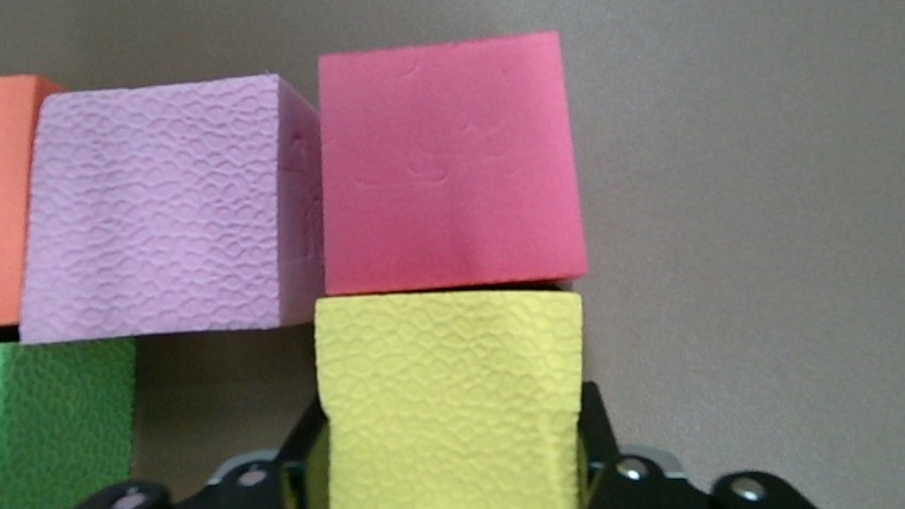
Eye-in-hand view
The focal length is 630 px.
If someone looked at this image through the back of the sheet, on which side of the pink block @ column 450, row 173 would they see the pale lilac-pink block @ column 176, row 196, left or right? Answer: right
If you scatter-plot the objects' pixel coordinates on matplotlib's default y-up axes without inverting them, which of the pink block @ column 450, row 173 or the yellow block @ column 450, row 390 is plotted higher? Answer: the yellow block
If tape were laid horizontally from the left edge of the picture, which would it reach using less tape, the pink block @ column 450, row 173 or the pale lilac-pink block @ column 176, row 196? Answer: the pale lilac-pink block
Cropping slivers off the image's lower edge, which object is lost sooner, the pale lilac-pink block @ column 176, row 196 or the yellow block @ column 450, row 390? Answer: the yellow block
